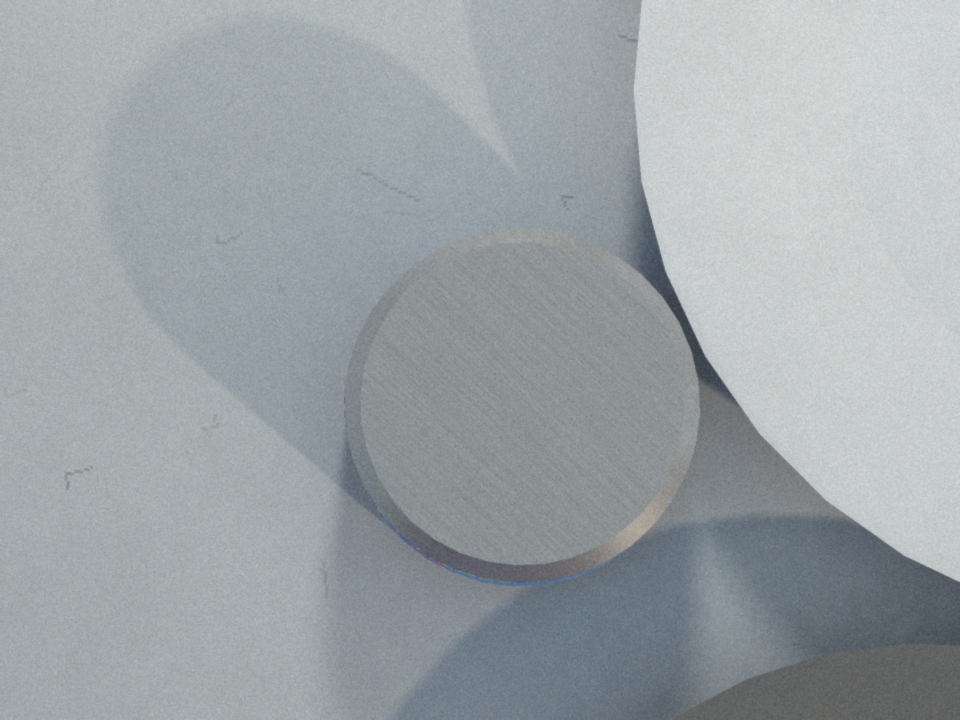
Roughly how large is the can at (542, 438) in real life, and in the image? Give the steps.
Actual size: about 8.5 cm
Edge pixels: (427, 256), (616, 556)
Size in pixels = sqrt((616 - 427)^2 + (556 - 256)^2) = 355 px
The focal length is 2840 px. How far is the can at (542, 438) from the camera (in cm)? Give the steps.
Distance from the camera = focal length * actual size / size in pixels = 2840 * 8.5 / 355 = 68.0 cm
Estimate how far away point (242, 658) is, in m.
0.701
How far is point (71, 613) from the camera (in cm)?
70.2
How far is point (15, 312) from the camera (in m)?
0.710
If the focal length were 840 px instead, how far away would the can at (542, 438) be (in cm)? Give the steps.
Distance from the camera = focal length * actual size / size in pixels = 840 * 8.5 / 355 = 20.1 cm
